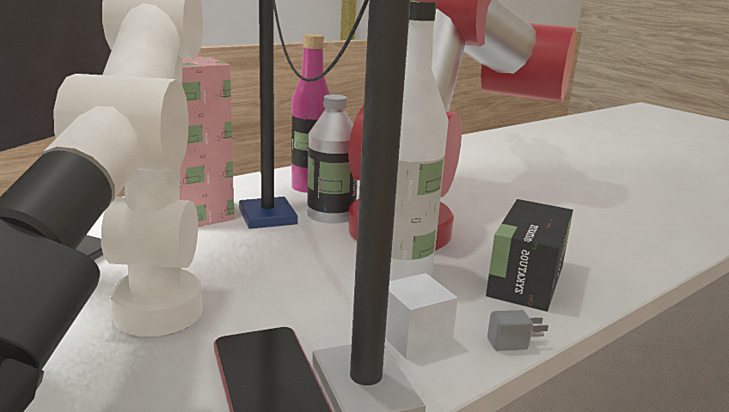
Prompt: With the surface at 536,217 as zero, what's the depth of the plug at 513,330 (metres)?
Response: Roughly -0.124 m

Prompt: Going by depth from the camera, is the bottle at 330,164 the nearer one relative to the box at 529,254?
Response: Nope

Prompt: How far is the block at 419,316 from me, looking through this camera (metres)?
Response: Roughly 0.552 m

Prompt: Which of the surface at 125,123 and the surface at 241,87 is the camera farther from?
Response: The surface at 241,87

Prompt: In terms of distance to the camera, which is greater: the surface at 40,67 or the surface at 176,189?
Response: The surface at 40,67

